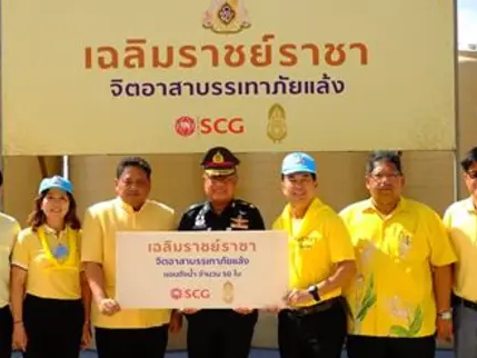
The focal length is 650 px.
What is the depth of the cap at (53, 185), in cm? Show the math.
Edge pixels: (38, 187), (73, 186)
Real size: about 18.8 cm
Size in pixels = sqrt((73 - 38)^2 + (187 - 186)^2) = 35 px
Depth = focal length * real size / size in pixels = 650 * 18.8 / 35 = 349.1 cm
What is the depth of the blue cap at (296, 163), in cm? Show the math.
Edge pixels: (281, 164), (316, 164)
Real size: about 17.9 cm
Size in pixels = 316 - 281 = 35 px
Depth = focal length * real size / size in pixels = 650 * 17.9 / 35 = 332.4 cm
